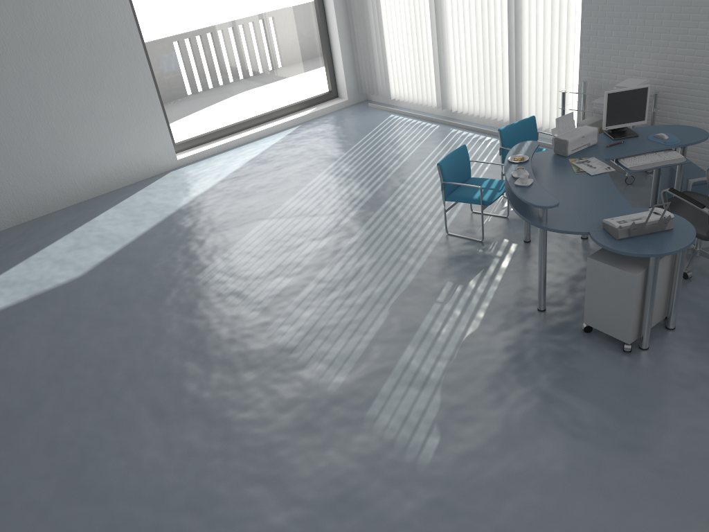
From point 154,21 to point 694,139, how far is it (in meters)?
6.60

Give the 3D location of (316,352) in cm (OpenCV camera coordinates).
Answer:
(-28, 64, 454)

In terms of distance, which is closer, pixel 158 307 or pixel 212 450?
pixel 212 450

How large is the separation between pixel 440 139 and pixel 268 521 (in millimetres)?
5824

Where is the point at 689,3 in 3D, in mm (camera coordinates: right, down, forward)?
(2961, -2313, 5419)

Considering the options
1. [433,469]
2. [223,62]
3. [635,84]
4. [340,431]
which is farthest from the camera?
[223,62]

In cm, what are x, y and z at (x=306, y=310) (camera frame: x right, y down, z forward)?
(-40, 37, 504)

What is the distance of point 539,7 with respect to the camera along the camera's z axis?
22.1ft

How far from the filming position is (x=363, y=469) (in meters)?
3.54

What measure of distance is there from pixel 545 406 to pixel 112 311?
3769 mm

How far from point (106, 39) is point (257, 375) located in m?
5.26

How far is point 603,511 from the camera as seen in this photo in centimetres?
309

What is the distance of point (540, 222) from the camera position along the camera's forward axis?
4.19 meters

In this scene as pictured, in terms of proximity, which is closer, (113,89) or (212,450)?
(212,450)

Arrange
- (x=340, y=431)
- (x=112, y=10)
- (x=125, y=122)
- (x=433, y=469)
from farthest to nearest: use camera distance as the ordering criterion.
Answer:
(x=125, y=122), (x=112, y=10), (x=340, y=431), (x=433, y=469)

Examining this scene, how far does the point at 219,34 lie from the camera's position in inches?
341

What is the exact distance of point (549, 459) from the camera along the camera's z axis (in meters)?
3.42

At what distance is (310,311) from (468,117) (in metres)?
4.62

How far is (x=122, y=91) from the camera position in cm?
782

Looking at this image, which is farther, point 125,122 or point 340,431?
point 125,122

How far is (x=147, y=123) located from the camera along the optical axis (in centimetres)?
813

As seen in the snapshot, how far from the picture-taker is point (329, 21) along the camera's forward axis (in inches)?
373

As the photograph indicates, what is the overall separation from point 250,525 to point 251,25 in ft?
24.5
